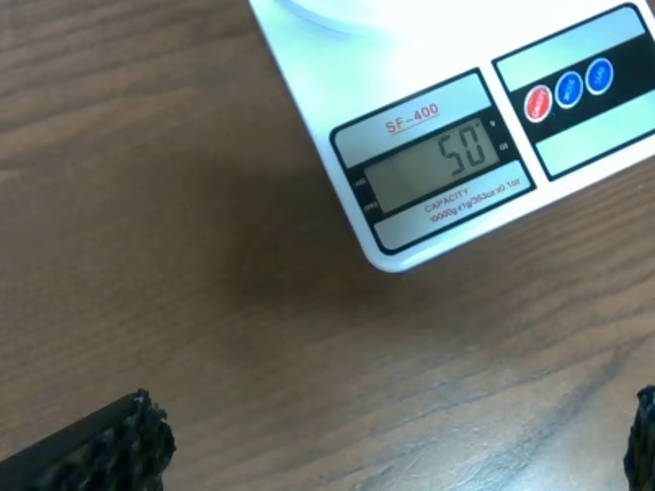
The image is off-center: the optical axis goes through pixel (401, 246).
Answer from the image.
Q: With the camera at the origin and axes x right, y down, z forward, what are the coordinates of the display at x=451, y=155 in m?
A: (0.019, -0.036, 0.213)
